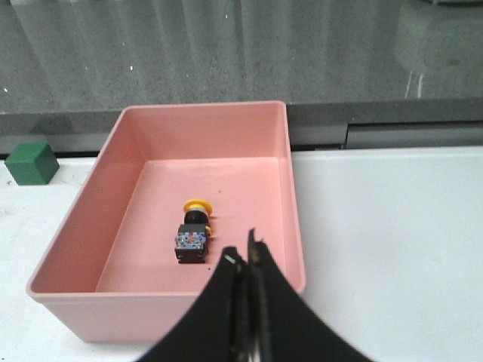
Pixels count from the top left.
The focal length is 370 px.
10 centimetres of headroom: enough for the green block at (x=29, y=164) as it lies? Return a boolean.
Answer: true
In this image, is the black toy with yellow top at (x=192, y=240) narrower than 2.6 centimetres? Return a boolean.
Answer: false
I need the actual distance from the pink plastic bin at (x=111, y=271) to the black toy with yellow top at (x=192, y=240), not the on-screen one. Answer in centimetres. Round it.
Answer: 11 centimetres
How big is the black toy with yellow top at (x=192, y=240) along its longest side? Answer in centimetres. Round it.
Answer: 8 centimetres
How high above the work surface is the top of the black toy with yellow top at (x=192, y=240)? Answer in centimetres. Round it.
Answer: 3 centimetres
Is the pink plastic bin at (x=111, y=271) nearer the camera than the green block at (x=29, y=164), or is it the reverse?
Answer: the pink plastic bin
